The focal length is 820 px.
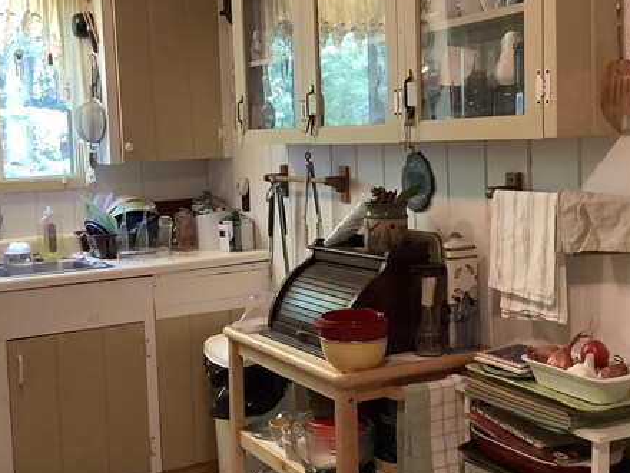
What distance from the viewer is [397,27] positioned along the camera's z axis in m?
2.15

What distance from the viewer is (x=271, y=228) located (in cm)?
333

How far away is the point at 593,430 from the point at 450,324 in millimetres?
567

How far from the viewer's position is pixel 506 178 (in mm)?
2194

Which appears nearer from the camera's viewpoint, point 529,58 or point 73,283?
point 529,58

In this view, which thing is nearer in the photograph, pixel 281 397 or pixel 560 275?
pixel 560 275

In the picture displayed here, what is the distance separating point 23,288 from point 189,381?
0.78 meters

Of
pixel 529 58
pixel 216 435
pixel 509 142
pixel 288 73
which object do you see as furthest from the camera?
pixel 216 435

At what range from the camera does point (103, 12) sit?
3.38 metres

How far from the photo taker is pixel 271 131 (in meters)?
2.82

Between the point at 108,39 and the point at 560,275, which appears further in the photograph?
the point at 108,39

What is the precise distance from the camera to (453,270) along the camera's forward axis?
7.25ft

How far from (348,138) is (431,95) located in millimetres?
363

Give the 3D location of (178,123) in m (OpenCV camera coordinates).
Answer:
(-0.60, -0.49, 3.55)

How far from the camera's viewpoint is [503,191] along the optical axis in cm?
203

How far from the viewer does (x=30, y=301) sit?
2987 mm

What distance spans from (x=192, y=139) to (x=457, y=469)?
1.99m

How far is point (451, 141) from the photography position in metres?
2.15

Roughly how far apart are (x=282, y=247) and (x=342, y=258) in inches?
37.2

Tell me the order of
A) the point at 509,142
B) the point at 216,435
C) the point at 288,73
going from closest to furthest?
the point at 509,142, the point at 288,73, the point at 216,435

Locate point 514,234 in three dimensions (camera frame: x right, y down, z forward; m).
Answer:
(0.48, -0.01, 1.99)

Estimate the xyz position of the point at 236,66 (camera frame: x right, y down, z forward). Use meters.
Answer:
(-0.28, -0.62, 2.96)

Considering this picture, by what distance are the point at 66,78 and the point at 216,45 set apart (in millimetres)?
680
